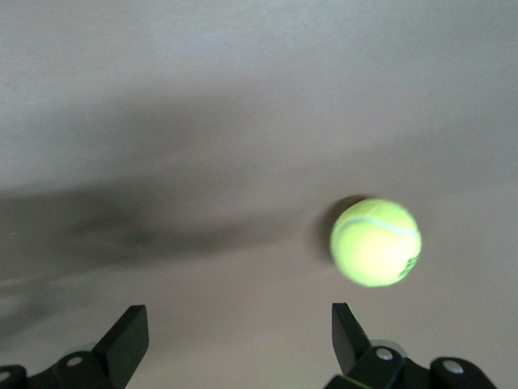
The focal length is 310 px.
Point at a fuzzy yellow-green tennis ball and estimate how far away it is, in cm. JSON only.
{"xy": [375, 235], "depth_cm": 22.9}
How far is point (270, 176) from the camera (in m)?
0.257
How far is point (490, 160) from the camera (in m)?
0.271
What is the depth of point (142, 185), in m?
0.249
